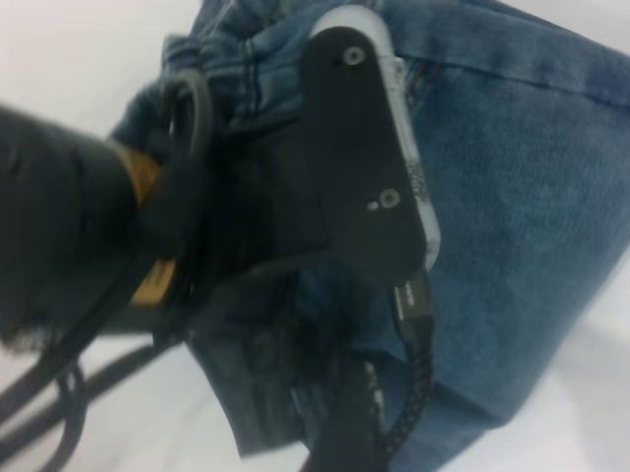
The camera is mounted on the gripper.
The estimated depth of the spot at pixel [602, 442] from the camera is 9.9 in.
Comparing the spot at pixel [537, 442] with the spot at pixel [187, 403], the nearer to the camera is the spot at pixel [537, 442].
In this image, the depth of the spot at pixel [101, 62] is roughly 16.9 in.
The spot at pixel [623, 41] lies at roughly 10.1 in from the camera.
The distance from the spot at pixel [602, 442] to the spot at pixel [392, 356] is 4.0 in.
